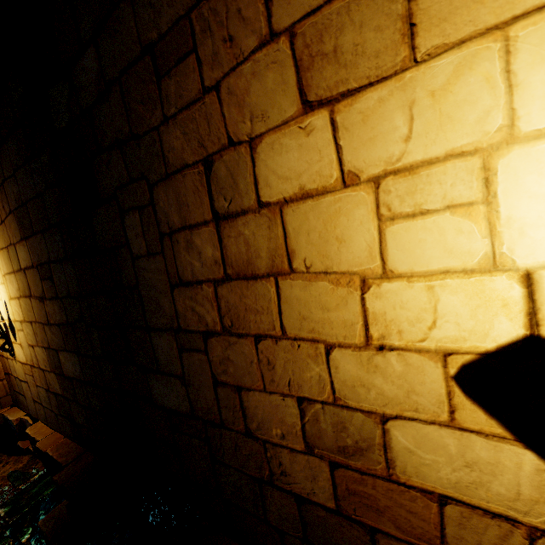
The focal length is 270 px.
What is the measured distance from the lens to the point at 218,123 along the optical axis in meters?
1.38

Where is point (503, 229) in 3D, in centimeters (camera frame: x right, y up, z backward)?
(74, 14, -87)

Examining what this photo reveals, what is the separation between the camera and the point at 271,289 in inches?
55.4

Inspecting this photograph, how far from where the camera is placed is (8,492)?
3.74m

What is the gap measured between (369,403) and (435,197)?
2.99ft

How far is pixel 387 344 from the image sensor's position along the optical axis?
44.9 inches

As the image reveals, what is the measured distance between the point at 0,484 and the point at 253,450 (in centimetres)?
475

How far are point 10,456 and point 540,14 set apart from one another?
721 cm

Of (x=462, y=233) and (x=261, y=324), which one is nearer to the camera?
(x=462, y=233)

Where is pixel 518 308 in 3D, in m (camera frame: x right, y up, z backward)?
(0.80, -0.12, -0.89)

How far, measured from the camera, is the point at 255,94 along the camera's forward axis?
4.09 ft

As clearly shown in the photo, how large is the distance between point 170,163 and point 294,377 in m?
1.43

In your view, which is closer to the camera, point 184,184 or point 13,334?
point 184,184

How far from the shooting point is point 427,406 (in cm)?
111

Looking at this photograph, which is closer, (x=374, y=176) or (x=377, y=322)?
(x=374, y=176)

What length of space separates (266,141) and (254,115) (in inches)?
5.4

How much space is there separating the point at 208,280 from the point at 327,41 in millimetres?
1264

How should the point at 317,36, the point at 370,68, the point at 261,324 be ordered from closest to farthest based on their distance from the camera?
the point at 370,68 → the point at 317,36 → the point at 261,324

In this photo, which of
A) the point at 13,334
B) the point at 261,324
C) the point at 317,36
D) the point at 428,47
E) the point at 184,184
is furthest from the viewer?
the point at 13,334

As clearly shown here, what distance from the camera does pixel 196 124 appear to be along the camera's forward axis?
1463 mm

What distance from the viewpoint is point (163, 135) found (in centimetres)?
162

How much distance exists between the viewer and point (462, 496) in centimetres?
111

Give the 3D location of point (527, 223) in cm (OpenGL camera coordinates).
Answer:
(79, 15, -84)
